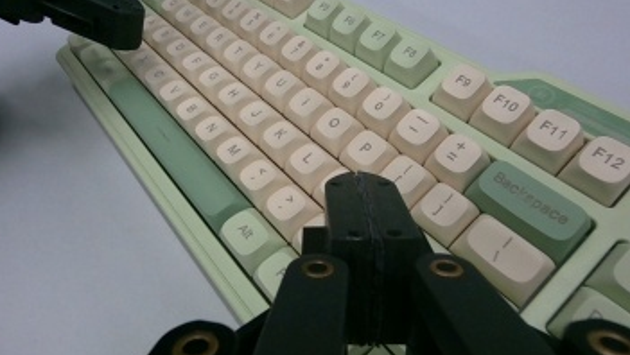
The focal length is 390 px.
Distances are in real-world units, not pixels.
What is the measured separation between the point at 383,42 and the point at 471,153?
0.069m

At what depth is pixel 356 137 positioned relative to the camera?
15.8cm

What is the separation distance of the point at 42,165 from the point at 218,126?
0.128m

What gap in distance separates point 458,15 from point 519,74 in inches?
3.58

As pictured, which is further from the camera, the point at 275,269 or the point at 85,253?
the point at 85,253

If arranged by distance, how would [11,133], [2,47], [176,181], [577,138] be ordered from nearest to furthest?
[577,138] < [176,181] < [11,133] < [2,47]

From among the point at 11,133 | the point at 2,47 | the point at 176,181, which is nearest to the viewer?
the point at 176,181

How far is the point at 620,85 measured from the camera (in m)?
0.183

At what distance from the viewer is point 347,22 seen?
0.189 m

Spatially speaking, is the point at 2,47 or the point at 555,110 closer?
the point at 555,110

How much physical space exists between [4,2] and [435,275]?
0.218m

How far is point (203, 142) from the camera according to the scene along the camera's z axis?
176 millimetres

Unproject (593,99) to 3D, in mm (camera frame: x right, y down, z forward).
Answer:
(107, -30, 147)

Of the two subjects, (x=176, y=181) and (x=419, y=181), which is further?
(x=176, y=181)

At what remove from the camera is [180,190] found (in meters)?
0.172

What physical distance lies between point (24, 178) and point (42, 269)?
6.9 cm

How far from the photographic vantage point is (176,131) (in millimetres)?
185

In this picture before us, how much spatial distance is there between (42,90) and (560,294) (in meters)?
0.322

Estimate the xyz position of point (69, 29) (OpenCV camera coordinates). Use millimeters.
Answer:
(-118, -71, 188)

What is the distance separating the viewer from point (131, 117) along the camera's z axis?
0.651ft

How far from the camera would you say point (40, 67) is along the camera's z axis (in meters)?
0.290

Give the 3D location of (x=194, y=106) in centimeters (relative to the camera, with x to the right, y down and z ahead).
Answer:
(-5.8, -3.4, 19.0)

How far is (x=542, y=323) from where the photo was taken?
0.112 meters
